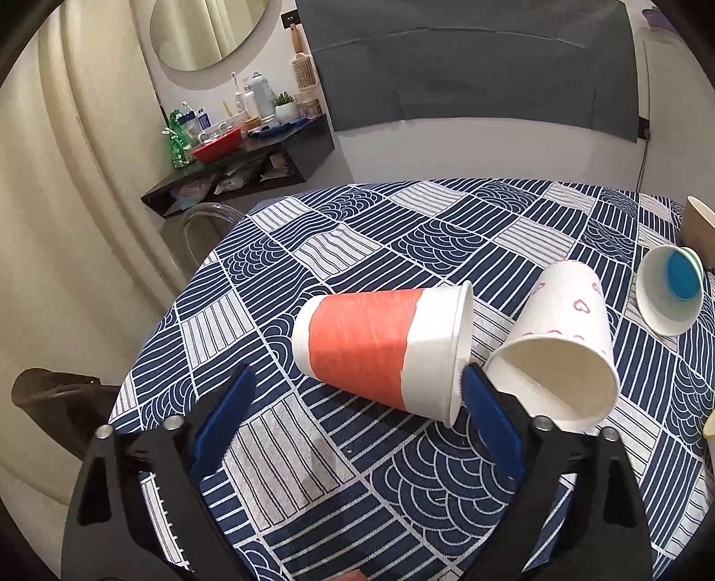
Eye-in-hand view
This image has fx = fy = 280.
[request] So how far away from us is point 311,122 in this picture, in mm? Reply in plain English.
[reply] Looks like 698 mm.
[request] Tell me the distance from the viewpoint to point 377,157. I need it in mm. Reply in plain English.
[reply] Looks like 851 mm.
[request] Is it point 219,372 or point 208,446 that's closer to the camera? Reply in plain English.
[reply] That's point 208,446.
